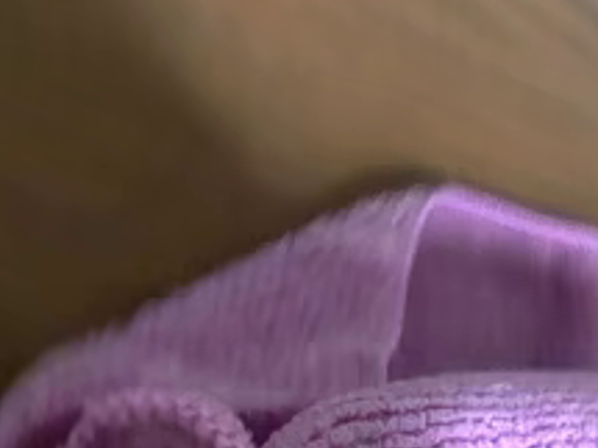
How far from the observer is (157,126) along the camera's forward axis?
16.6cm

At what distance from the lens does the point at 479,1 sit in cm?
23.6

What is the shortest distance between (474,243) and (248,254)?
0.061m

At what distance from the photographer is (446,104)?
22.2 cm

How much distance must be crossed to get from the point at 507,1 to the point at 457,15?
0.91 inches

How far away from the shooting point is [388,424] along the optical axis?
118 mm

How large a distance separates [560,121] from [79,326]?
15.8 cm

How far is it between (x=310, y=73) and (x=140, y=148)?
4.6 cm

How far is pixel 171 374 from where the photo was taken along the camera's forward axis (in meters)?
0.152

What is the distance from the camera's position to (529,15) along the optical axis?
25.0 centimetres

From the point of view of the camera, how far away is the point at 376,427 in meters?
0.116

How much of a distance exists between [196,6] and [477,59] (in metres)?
0.087

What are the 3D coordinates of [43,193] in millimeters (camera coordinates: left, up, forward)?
(42, 5, 150)

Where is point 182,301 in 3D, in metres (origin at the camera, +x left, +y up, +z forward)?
(0.021, -0.014, 0.162)

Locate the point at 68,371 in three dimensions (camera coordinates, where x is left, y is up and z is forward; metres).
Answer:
(0.037, -0.023, 0.144)

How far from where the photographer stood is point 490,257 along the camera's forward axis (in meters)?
0.213

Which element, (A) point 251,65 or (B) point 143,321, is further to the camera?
(A) point 251,65

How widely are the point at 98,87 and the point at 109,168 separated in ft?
0.047

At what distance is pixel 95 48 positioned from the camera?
16.0 cm

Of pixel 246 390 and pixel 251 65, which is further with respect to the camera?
pixel 251 65
